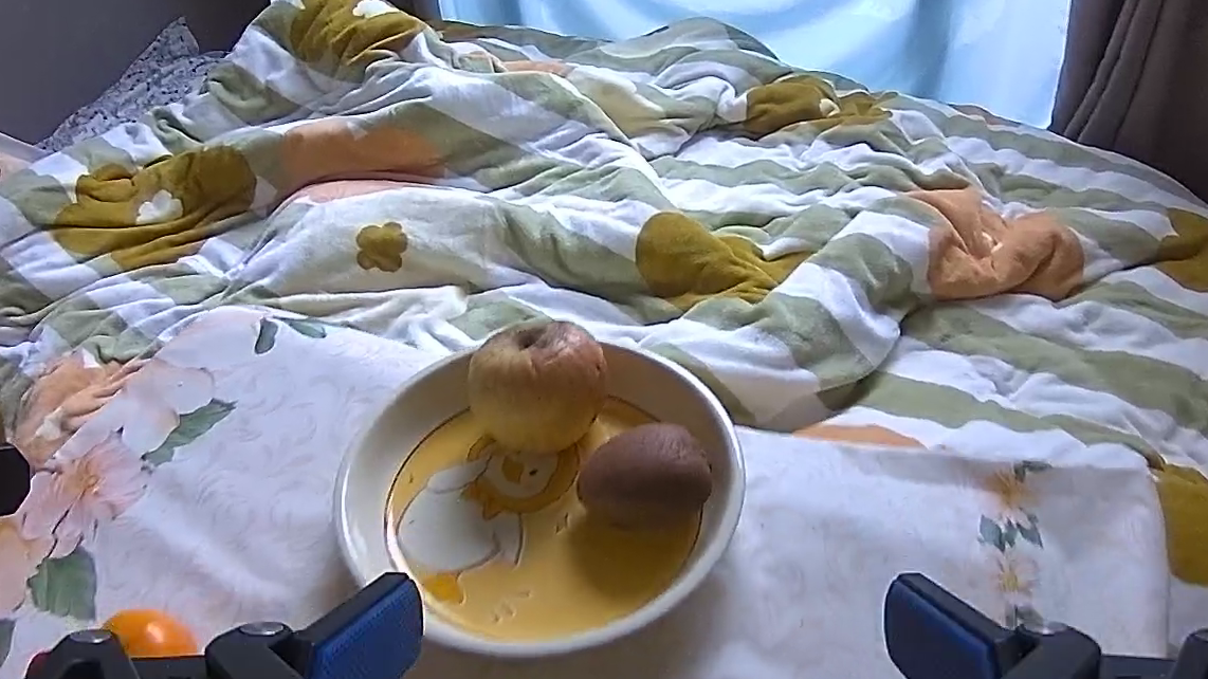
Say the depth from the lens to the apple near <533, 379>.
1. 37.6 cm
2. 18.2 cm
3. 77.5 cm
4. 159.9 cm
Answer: 1
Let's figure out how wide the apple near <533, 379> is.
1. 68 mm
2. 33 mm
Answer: 1
